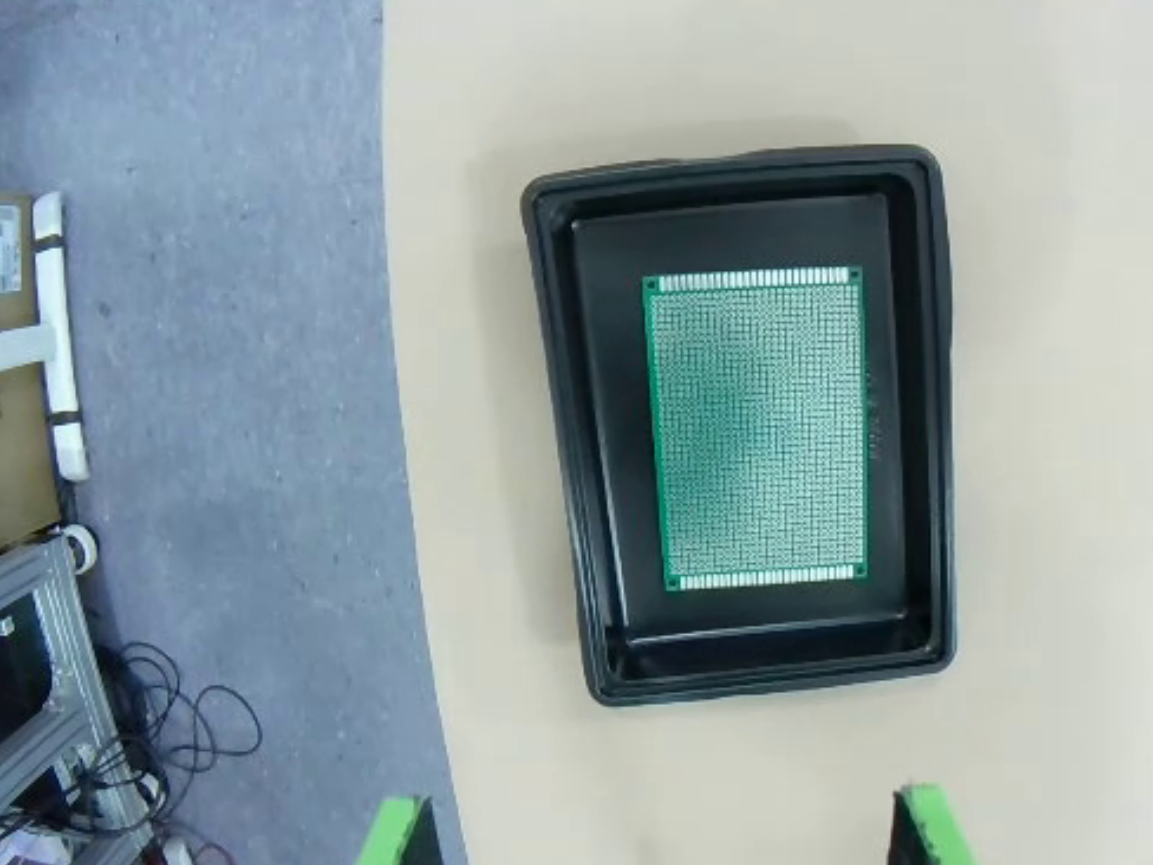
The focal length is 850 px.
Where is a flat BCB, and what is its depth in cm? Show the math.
Position in the image: (759, 428)
Endpoints: (751, 270), (769, 583)
Apparent span = √((769 − 751)² + (583 − 270)²) = 314 px
True span ≈ 11.9 cm
Depth = focal length × true span ÷ apparent span = 850 × 11.9 ÷ 314 = 32.2 cm
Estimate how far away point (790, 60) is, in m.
0.270
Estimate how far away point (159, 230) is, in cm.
110.0
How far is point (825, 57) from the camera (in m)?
0.269
